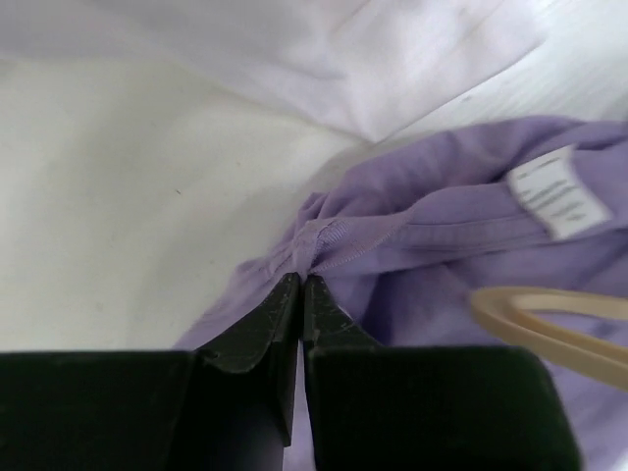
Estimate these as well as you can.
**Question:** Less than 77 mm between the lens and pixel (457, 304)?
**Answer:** nope

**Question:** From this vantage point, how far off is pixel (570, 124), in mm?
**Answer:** The camera depth at pixel (570, 124) is 176 mm.

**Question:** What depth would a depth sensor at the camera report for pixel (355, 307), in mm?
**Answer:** The depth of pixel (355, 307) is 184 mm.

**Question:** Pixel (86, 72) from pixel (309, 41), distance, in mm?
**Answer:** Measured point to point, pixel (86, 72) and pixel (309, 41) are 146 mm apart.

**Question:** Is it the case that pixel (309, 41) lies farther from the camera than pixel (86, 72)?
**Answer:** nope

